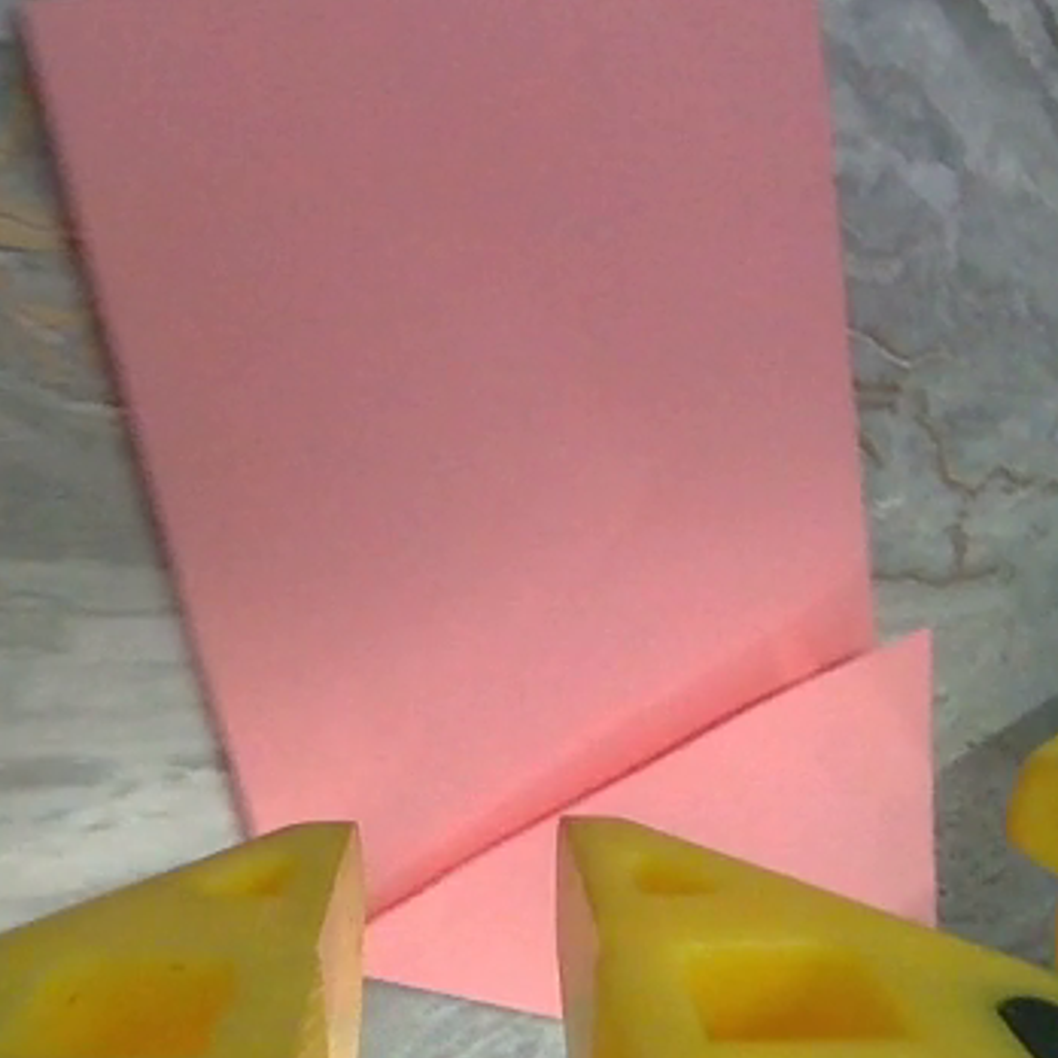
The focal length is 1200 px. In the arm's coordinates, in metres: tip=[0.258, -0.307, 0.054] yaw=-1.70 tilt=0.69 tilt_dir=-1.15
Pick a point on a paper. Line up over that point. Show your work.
Paper: pixel (469, 375)
Spot straight below the gripper: (237, 738)
Gap right in the image ≈ 0.028 m
Gap up in the image ≈ 0.037 m
Image right, in the arm's axes = (cos(yaw), sin(yaw)) = (cos(-1.70), sin(-1.70)) = (-0.129, -0.992)
Image up, in the arm's axes = (-sin(yaw), cos(yaw)) = (0.992, -0.129)
Move = gap right × image right + gap up × image up = 0.028 × (-0.129, -0.992) + 0.037 × (0.992, -0.129) = (0.033, -0.033) m
Target = tip + move = (0.258, -0.307) + (0.033, -0.033) = (0.291, -0.340) m
Distance to move = √(0.033² + (-0.033)²) = 0.047 m
Lined up before the move (within 0.02 m)? 0.047 ≥ 0.02, so no
